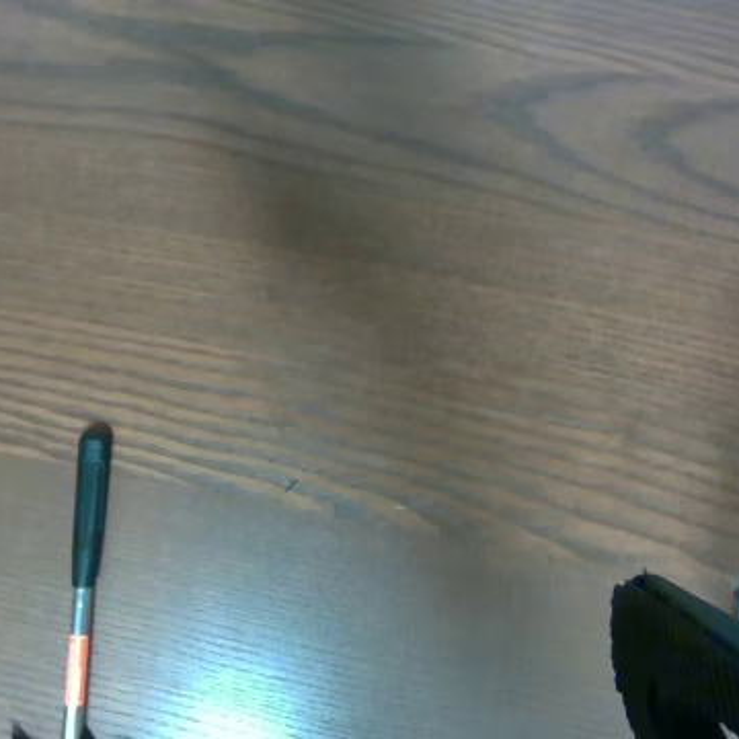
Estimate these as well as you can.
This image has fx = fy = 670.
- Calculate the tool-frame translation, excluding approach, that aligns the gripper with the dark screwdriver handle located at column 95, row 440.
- 10.7 cm to the left, 12.4 cm down
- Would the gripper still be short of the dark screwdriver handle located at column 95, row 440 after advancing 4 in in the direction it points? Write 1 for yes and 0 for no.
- 1
